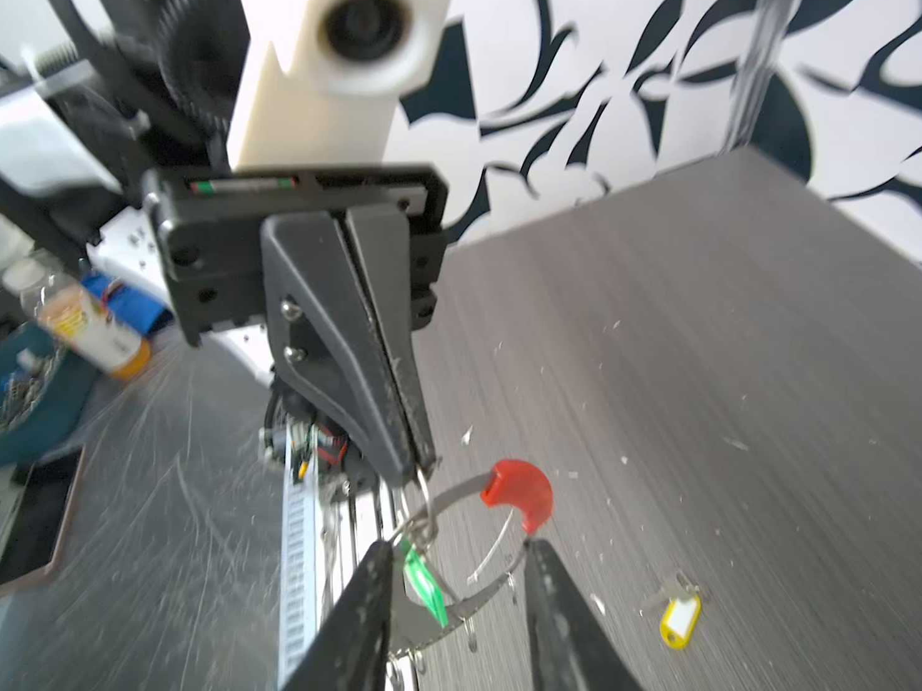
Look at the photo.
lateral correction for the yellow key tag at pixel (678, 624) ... right
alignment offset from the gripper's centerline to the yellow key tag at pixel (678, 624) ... right by 7.6in, down by 11.8in
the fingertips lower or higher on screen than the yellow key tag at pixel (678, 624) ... higher
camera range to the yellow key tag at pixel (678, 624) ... 14.4in
